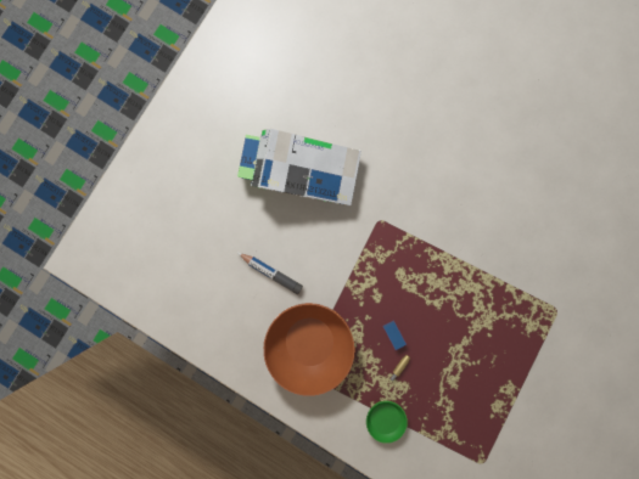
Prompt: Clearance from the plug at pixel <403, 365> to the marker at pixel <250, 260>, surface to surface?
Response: 17.8 cm.

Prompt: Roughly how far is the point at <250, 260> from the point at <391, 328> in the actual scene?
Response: 22.7 cm.

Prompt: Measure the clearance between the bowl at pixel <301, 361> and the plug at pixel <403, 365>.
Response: 7.3 cm.

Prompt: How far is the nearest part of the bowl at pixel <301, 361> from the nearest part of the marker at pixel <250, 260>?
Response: 2.0 cm.

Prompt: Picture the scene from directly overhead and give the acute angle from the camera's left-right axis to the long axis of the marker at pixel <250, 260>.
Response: 31 degrees.

